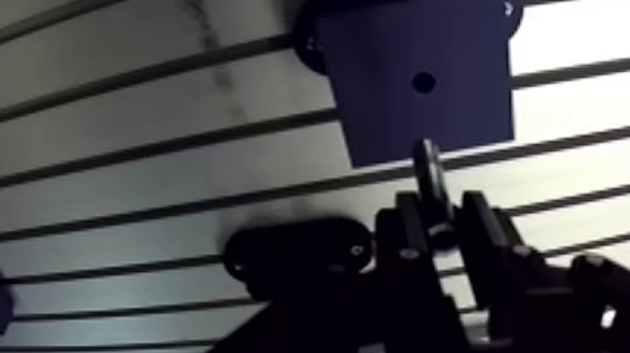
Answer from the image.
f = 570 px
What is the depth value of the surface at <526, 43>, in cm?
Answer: approx. 28.4 cm
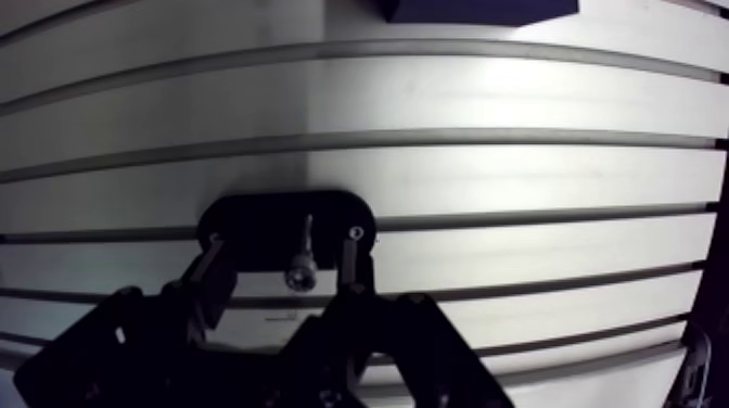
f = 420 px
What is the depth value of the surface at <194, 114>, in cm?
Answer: approx. 21.9 cm
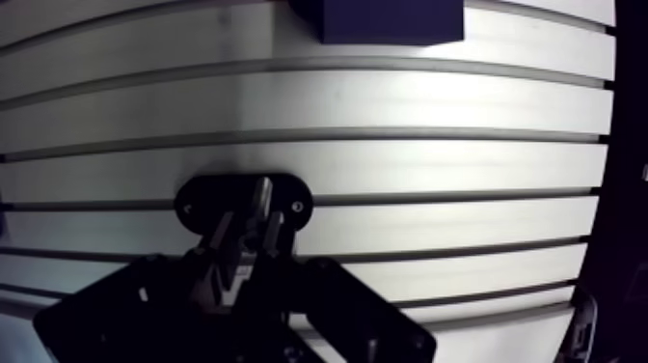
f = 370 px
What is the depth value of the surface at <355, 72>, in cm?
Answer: approx. 24.5 cm
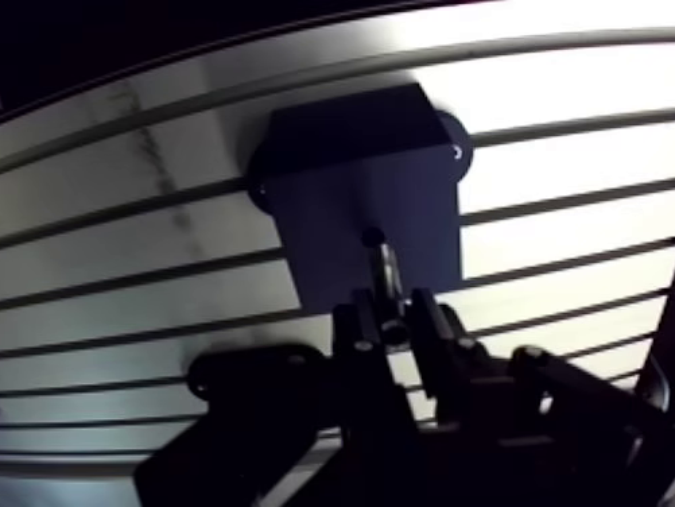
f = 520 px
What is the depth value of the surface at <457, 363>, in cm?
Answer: approx. 13.1 cm
